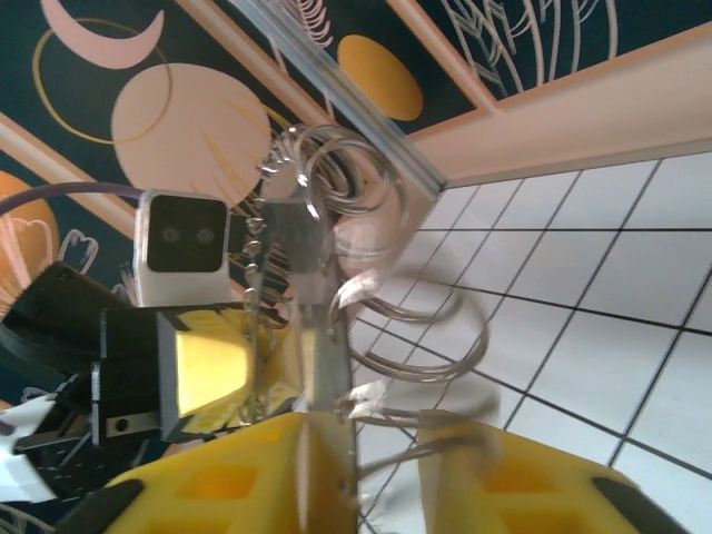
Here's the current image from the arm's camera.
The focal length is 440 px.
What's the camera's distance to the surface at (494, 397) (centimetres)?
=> Approx. 44.7 cm.
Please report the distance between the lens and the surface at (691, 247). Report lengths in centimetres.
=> Approx. 38.4 cm.
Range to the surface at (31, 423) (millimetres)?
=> Approx. 310 mm.
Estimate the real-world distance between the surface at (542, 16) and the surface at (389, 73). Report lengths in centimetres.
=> Approx. 29.6 cm.
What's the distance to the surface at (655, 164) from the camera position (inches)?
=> Approx. 18.7 in.
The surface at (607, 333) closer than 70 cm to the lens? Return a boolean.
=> True
